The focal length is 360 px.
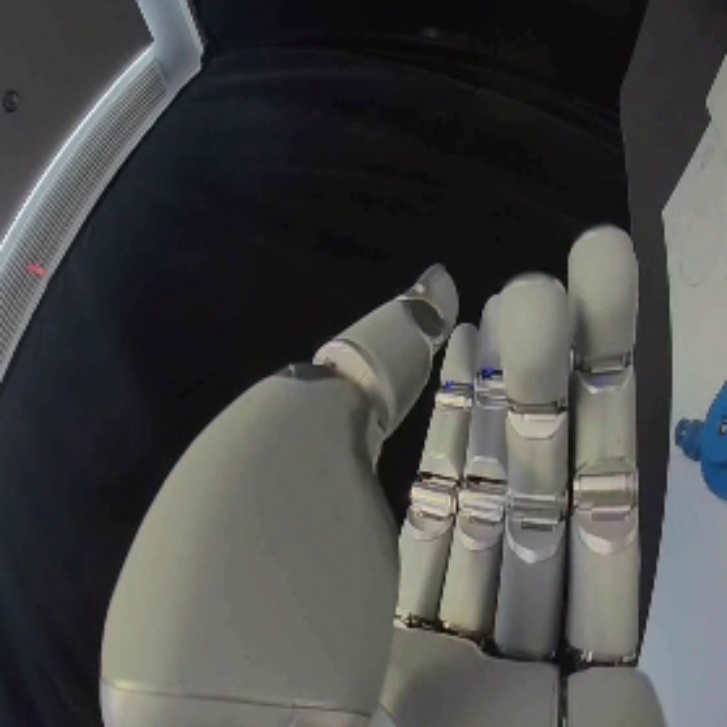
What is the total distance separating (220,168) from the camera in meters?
0.893

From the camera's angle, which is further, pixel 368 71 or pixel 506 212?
pixel 368 71

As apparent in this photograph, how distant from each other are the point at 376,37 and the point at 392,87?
0.282 m

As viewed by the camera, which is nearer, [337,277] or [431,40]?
[337,277]

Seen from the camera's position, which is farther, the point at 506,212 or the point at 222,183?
the point at 222,183

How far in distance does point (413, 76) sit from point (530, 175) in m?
0.413

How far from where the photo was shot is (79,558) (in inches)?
22.96

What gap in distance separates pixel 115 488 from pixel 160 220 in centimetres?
60.3

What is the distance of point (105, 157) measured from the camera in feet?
3.511

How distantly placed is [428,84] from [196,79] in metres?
0.951

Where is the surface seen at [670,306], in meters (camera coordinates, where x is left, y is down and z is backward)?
(-0.263, -0.048, -0.235)

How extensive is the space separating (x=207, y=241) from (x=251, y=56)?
0.789 metres

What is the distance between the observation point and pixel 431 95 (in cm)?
79.6

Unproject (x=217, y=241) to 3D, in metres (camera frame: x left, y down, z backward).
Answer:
(0.341, -0.236, -0.782)

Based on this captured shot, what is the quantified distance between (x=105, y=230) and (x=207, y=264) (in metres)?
0.586

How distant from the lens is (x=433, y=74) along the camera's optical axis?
82.7 centimetres

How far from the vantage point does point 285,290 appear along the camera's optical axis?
67.5cm

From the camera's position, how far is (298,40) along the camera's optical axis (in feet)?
3.550

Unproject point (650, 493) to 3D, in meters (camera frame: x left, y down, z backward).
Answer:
(-0.222, 0.074, -0.210)

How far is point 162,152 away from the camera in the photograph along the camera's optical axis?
105.3 centimetres

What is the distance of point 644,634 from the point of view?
168mm
